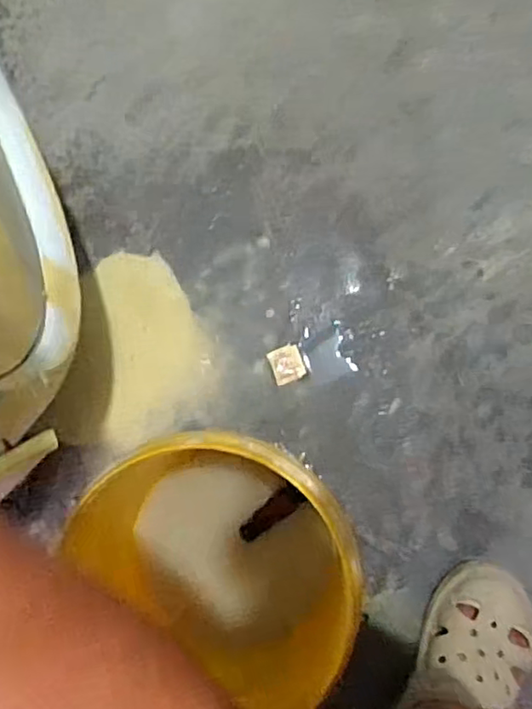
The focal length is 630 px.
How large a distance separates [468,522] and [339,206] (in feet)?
1.379

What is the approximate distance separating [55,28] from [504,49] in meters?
0.569

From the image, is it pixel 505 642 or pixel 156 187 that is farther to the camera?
pixel 156 187

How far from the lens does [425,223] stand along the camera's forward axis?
0.785m

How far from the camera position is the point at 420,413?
0.772 m

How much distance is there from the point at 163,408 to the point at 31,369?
315 mm

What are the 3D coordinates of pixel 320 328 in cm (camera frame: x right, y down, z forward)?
(6.9, -3.2, 79.1)

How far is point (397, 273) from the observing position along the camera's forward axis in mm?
784

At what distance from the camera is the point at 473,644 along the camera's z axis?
0.673m

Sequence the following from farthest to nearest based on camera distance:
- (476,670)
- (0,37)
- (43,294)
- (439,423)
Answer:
(0,37)
(439,423)
(476,670)
(43,294)

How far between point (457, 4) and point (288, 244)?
36.0cm

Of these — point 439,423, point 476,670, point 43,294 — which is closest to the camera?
point 43,294

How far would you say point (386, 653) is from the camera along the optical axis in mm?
746

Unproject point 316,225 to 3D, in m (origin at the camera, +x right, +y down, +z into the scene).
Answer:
(0.063, -0.162, 0.789)

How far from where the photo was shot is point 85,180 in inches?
32.42

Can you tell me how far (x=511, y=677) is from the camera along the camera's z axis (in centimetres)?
67.3

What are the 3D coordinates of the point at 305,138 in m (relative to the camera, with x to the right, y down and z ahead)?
(0.049, -0.270, 0.791)

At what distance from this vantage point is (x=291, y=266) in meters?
0.794

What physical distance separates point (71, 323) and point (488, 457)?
511 mm

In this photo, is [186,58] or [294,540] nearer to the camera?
[294,540]

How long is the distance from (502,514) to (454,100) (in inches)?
19.88

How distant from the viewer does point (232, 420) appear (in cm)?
78.4

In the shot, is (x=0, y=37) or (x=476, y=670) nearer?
(x=476, y=670)
